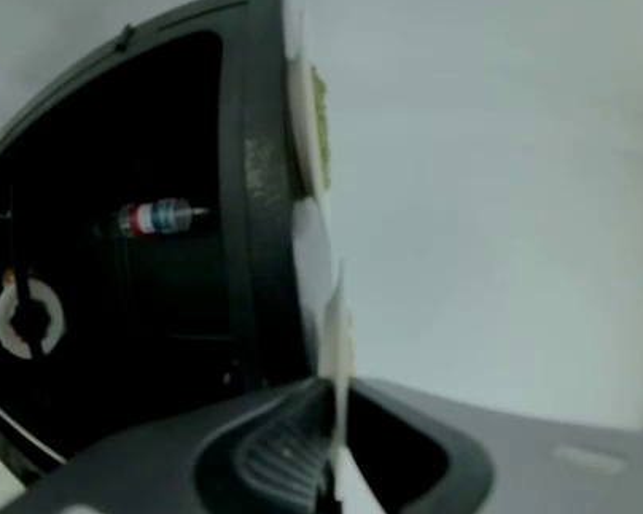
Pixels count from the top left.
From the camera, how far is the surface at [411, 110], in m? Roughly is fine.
About 0.47 m
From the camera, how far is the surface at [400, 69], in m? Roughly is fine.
About 0.45 m
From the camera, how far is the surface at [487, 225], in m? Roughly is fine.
About 0.48 m
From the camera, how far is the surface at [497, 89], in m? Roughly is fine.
About 0.44 m
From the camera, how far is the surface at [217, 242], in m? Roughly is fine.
About 0.42 m
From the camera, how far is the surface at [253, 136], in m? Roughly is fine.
About 0.10 m
